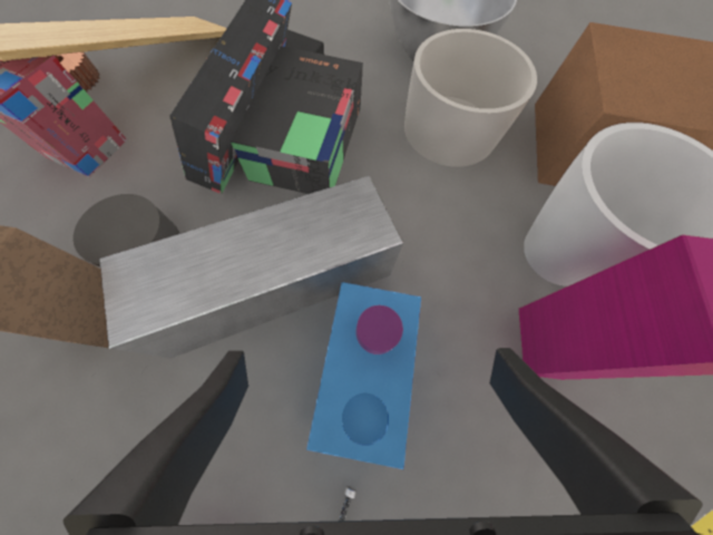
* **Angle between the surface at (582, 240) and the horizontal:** 80 degrees
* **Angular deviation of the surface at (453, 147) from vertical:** 4 degrees
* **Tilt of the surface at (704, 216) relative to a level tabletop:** 81 degrees
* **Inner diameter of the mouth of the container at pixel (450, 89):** 96 millimeters
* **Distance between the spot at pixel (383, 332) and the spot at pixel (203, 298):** 106 millimeters
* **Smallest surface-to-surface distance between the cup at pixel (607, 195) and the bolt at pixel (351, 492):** 211 millimeters
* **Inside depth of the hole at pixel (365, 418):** 5 millimeters
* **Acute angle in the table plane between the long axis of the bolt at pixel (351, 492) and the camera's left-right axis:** 69 degrees
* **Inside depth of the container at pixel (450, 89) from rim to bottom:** 62 millimeters
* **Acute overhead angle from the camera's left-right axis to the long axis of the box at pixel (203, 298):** 22 degrees
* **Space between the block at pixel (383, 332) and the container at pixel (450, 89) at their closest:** 156 millimeters
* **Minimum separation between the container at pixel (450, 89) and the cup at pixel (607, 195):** 65 millimeters
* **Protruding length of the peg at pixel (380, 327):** 15 millimeters
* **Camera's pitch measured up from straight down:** 22 degrees
